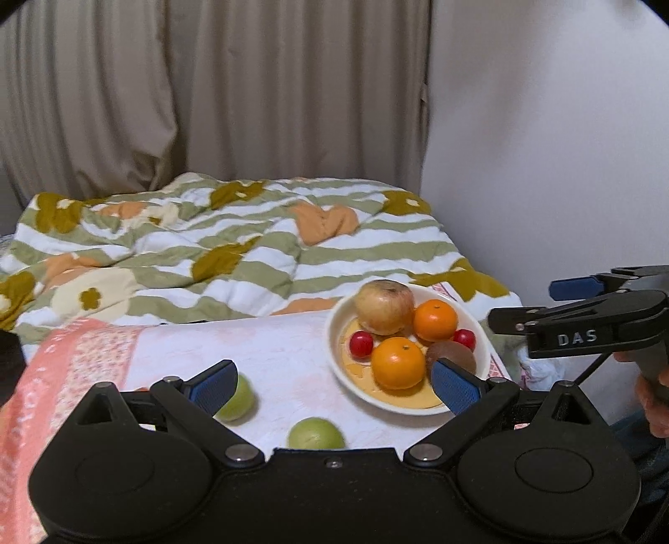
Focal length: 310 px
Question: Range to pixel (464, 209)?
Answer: roughly 1.077 m

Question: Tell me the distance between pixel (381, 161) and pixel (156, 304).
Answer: roughly 1.226 m

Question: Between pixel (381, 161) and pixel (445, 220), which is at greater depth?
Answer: pixel (381, 161)

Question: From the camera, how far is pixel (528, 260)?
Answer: roughly 0.788 m

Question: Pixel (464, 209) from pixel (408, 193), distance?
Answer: roughly 0.252 m

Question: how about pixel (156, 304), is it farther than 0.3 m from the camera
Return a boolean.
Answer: true

